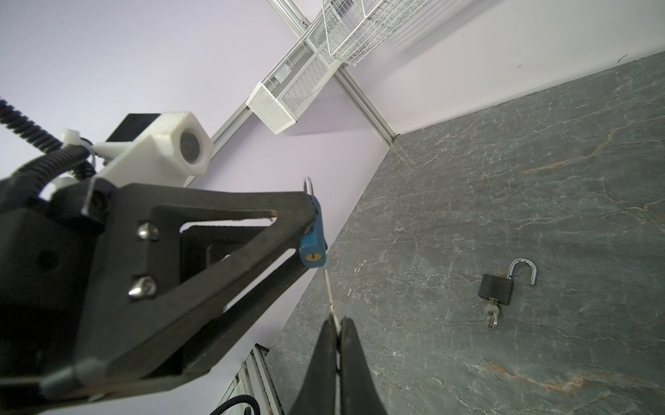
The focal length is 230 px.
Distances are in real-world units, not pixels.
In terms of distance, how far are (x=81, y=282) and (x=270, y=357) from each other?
582 millimetres

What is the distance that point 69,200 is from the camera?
85 mm

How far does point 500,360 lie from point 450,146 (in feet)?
1.337

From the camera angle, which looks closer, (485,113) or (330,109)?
(485,113)

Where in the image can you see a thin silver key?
[329,292]

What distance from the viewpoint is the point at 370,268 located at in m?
0.486

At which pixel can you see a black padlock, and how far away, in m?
[495,289], 0.287 m

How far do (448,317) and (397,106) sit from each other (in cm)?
58.0

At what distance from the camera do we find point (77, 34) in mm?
463

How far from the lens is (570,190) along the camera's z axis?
0.301 meters

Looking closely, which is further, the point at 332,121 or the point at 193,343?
the point at 332,121

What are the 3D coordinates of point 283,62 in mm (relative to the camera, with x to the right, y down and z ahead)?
(-138, -340, 613)

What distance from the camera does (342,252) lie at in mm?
599

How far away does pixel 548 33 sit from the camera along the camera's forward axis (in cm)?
40.2

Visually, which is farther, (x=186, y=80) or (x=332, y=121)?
(x=332, y=121)

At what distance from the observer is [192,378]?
0.102 m

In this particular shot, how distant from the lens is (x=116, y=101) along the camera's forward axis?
1.605 feet

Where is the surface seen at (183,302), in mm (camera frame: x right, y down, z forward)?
(-50, 32, 77)

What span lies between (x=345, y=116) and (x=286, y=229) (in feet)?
2.344
